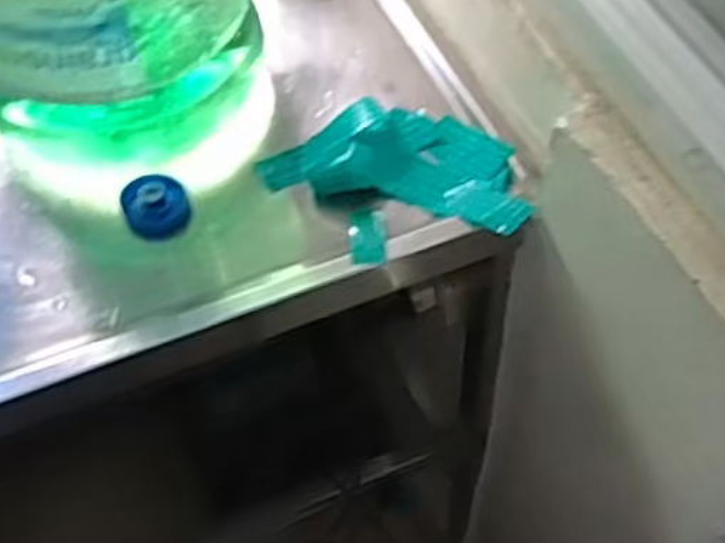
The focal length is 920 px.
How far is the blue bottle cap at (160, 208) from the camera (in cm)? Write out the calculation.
Endpoints: (119, 207), (192, 207)
Real span ~ 6.1 cm
Apparent span = 192 - 119 = 73 px
Distance from the camera = focal length * real span / apparent span = 920 * 6.1 / 73 = 76.9 cm
